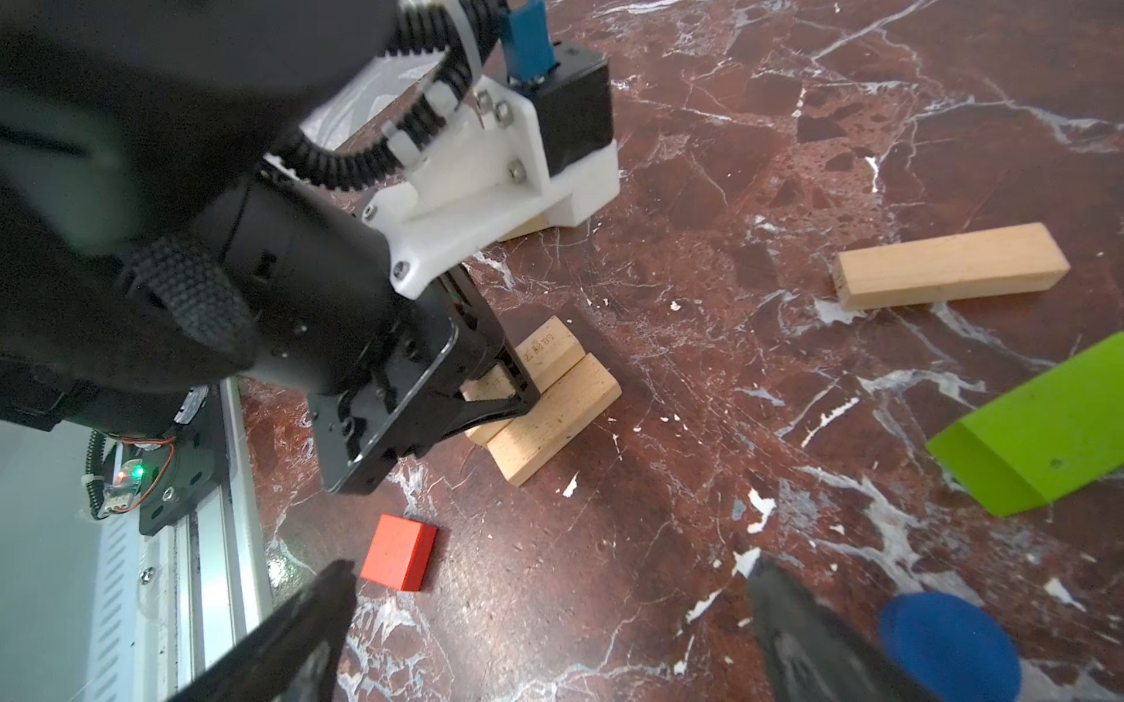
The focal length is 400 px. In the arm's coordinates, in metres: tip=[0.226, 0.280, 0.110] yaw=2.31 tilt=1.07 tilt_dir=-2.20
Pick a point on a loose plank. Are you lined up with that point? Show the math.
Loose plank: pixel (949, 265)
Spot straight below the gripper: (623, 598)
Gap right in the image ≈ 0.165 m
Gap up in the image ≈ 0.117 m
Image right, in the arm's axes = (cos(yaw), sin(yaw)) = (cos(2.31), sin(2.31)) = (-0.674, 0.739)
Image up, in the arm's axes = (-sin(yaw), cos(yaw)) = (-0.739, -0.674)
Move = gap right × image right + gap up × image up = 0.165 × (-0.674, 0.739) + 0.117 × (-0.739, -0.674) = (-0.198, 0.043) m
New position = tip + move = (0.226, 0.280) + (-0.198, 0.043) = (0.028, 0.323) m
Distance to move = √((-0.198)² + 0.043²) = 0.203 m
Lined up (within 0.02 m)? 0.203 ≥ 0.02, so no
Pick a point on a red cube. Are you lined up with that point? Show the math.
Red cube: pixel (398, 551)
Spot straight below the gripper: (623, 598)
Gap right in the image ≈ -0.111 m
Gap up in the image ≈ 0.022 m
Image right, in the arm's axes = (cos(yaw), sin(yaw)) = (cos(2.31), sin(2.31)) = (-0.674, 0.739)
Image up, in the arm's axes = (-sin(yaw), cos(yaw)) = (-0.739, -0.674)
Move = gap right × image right + gap up × image up = -0.111 × (-0.674, 0.739) + 0.022 × (-0.739, -0.674) = (0.059, -0.097) m
New position = tip + move = (0.226, 0.280) + (0.059, -0.097) = (0.285, 0.183) m
Distance to move = √(0.059² + (-0.097)²) = 0.114 m
Lined up (within 0.02 m)? 0.114 ≥ 0.02, so no
